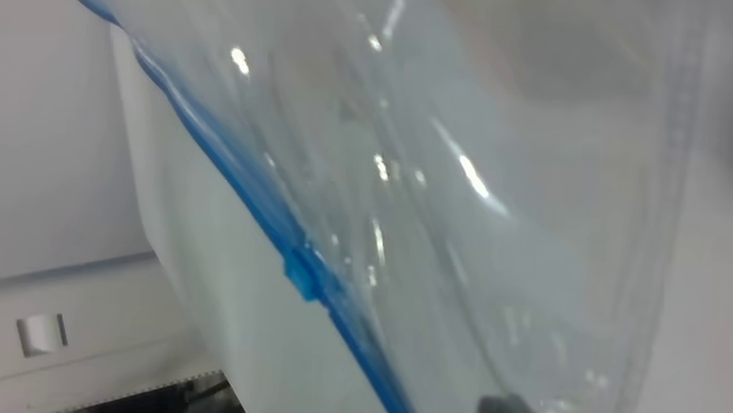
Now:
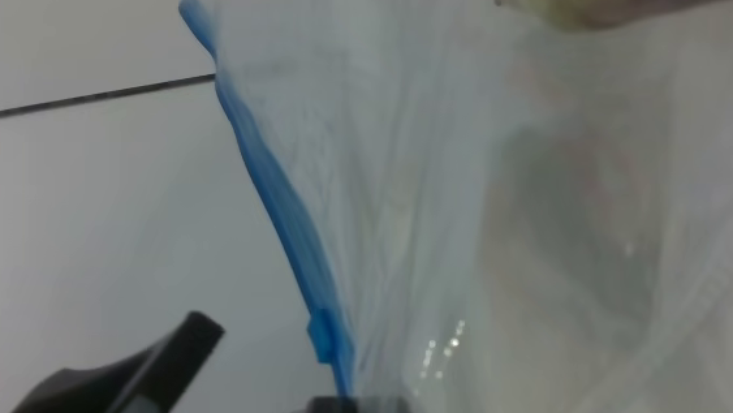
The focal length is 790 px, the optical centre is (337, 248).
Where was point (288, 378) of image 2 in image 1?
[23, 236]
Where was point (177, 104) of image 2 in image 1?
out of view
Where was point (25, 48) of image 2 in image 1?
out of view
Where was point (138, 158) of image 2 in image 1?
out of view
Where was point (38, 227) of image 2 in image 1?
out of view
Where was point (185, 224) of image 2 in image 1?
out of view
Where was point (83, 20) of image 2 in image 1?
out of view
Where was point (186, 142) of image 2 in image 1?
out of view
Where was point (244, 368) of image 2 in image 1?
out of view
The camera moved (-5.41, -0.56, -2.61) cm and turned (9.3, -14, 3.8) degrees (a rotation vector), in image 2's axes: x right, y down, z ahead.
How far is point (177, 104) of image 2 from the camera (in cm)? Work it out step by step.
In image 1: out of view, so can't triangulate
Estimated depth: about 76.8 cm
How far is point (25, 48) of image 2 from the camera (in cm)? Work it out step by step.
In image 1: out of view, so can't triangulate
Estimated depth: about 74.8 cm
